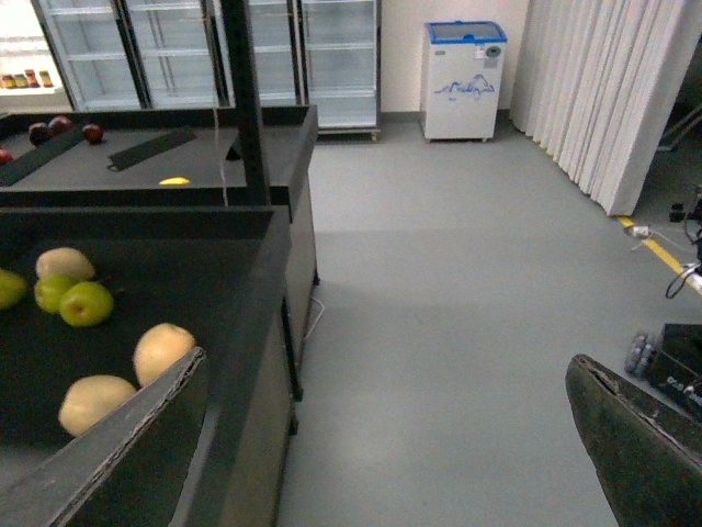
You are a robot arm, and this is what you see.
From point (569, 382), how far is point (157, 419)? Use centimetres. Round it. The straight-line distance between point (569, 382) and point (157, 419) is 9 centimeters.
Distance of point (647, 488) from camera < 4.8 centimeters? Return a boolean. false
Where along the depth axis is point (618, 413), counting from the camera? Use centimetres. Round it. The picture puts point (618, 413) at a depth of 8 centimeters.
Checking: how far is point (619, 387) from my camera right now? Use centimetres. Round it. Point (619, 387) appears at a camera distance of 8 centimeters.
How far is point (619, 387) to point (647, 488)? Use centimetres. Round it. The segment joining point (619, 387) and point (647, 488) has a length of 2 centimeters.
